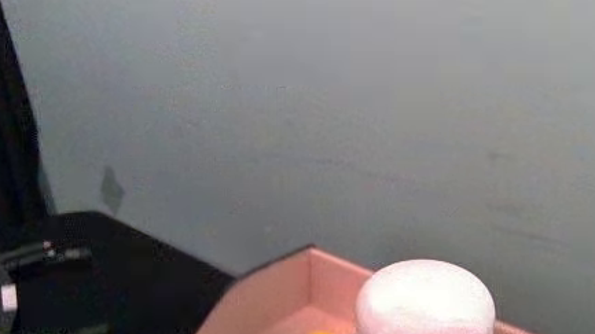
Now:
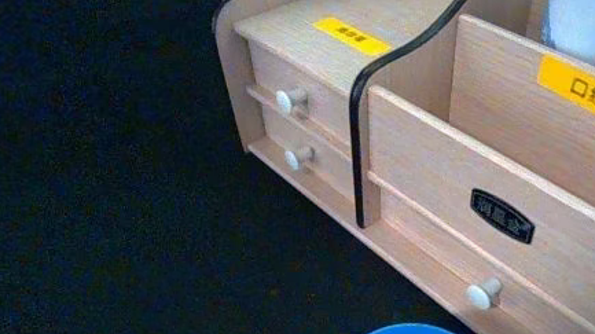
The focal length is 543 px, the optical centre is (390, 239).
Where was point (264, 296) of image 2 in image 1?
out of view
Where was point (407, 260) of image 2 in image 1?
out of view
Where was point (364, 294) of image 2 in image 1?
out of view
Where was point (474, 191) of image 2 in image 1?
out of view
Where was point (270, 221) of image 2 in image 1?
out of view
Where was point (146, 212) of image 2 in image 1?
out of view
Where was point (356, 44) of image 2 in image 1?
out of view
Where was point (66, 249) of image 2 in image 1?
out of view
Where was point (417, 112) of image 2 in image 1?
out of view
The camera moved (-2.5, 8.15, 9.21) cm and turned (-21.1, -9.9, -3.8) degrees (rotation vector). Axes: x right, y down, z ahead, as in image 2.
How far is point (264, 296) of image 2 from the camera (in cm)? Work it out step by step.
Same point in image 1: out of view, so can't triangulate
Depth by eye ≈ 26.9 cm
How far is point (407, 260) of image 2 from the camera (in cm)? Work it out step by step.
Same point in image 1: out of view, so can't triangulate
Depth by eye ≈ 27.7 cm
